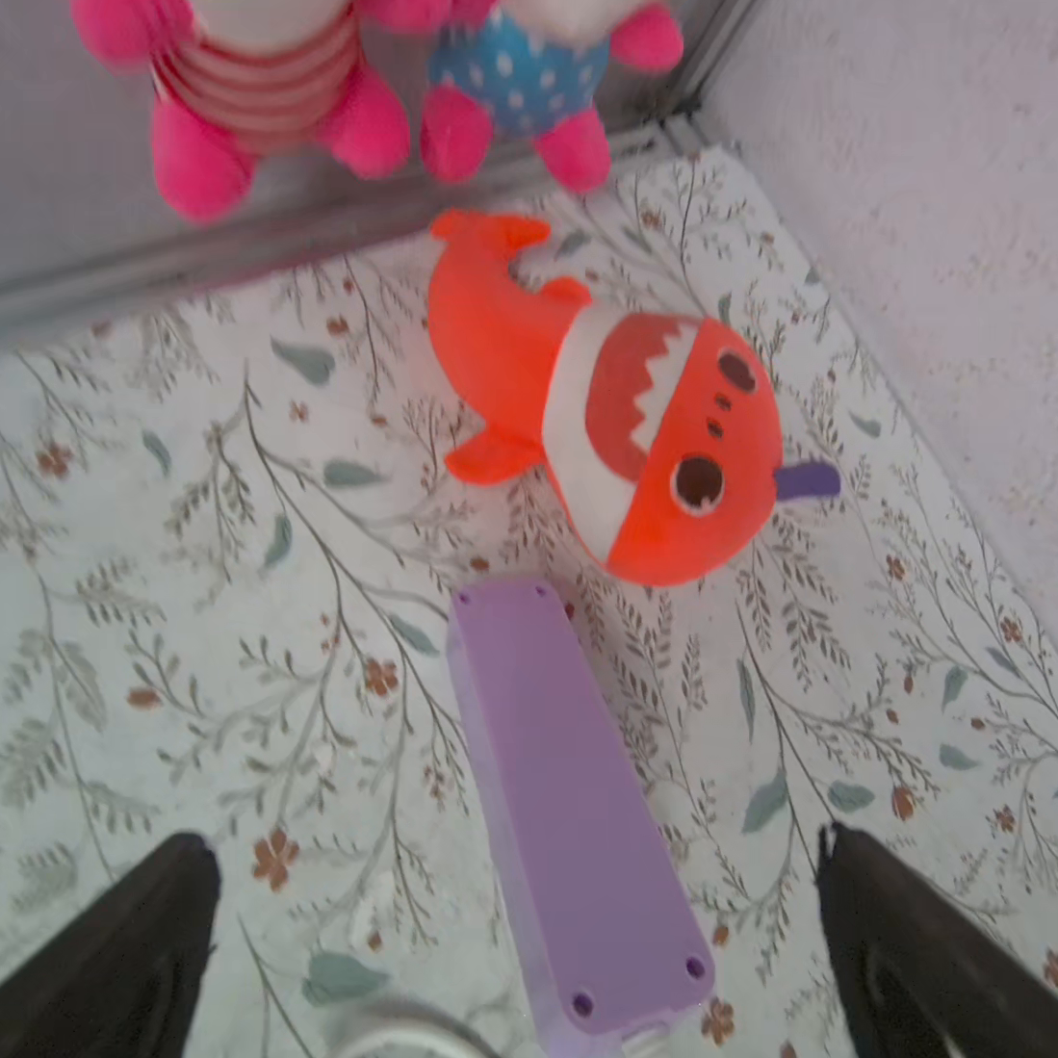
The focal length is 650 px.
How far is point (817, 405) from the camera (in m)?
0.409
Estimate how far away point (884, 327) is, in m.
0.448
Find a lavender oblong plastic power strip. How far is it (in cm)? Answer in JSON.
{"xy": [600, 915], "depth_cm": 19.5}
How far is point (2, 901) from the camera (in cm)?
22.2
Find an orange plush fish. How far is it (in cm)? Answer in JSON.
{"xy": [625, 397], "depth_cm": 25.3}
